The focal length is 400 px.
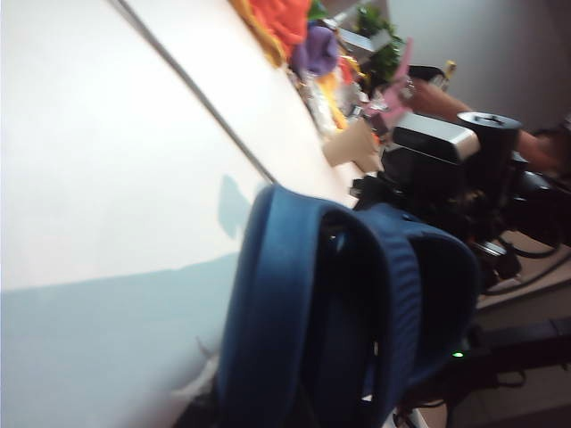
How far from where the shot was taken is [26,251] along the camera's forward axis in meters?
0.203

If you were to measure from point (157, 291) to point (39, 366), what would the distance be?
0.299 ft

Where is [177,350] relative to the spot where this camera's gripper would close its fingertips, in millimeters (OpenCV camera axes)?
(-65, 50, 168)

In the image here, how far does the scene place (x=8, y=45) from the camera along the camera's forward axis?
0.247 meters

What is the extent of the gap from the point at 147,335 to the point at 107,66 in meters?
0.219

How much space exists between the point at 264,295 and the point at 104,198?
0.699ft

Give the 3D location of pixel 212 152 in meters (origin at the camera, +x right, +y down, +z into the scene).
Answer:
(-0.084, -0.065, 0.424)

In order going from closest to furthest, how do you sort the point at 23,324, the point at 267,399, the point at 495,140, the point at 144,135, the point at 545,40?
the point at 267,399 → the point at 23,324 → the point at 144,135 → the point at 495,140 → the point at 545,40

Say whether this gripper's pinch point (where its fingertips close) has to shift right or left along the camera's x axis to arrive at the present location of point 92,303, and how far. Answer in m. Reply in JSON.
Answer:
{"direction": "left", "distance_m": 0.101}

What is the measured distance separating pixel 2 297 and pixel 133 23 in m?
0.309

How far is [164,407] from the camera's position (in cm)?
23.6

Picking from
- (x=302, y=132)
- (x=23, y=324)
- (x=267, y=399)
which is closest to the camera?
(x=267, y=399)

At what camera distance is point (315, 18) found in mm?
1009

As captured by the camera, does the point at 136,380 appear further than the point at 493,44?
No

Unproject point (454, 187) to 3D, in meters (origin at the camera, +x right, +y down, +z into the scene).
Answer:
(0.146, -0.025, 0.367)

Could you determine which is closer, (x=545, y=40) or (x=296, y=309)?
(x=296, y=309)

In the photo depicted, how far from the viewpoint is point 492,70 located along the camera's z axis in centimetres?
314.8

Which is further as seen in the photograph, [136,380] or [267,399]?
[136,380]

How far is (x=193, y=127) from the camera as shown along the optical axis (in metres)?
0.413

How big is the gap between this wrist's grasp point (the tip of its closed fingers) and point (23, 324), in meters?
0.147

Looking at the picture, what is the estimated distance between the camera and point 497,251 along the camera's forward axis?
14.43 inches

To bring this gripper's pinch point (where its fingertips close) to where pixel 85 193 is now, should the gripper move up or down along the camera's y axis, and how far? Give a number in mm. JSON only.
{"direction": "up", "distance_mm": 52}

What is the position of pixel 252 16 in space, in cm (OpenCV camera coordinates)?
(-7.5, -36.9, 75.5)

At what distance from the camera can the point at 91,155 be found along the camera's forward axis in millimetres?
270

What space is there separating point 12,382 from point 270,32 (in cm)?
79.1

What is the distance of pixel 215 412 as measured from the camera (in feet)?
0.260

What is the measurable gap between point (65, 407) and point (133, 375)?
0.042 m
